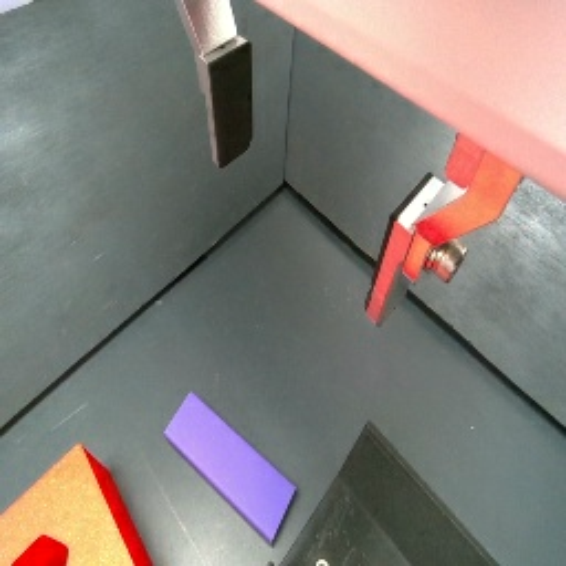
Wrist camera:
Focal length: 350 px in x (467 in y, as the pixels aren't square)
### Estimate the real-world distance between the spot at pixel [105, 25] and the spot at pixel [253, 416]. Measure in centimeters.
28.8cm

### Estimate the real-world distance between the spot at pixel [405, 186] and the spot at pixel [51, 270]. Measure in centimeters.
32.7cm

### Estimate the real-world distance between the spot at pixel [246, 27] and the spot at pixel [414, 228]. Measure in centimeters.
34.2cm

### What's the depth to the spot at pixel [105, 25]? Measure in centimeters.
Maybe 30.3cm.

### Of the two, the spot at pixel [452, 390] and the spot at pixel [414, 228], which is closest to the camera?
The spot at pixel [414, 228].

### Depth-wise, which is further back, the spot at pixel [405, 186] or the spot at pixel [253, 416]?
The spot at pixel [405, 186] is deeper.

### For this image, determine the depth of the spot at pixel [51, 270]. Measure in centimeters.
It's about 29.1cm away.

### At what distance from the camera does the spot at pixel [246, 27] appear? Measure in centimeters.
I'd say 37.4cm.

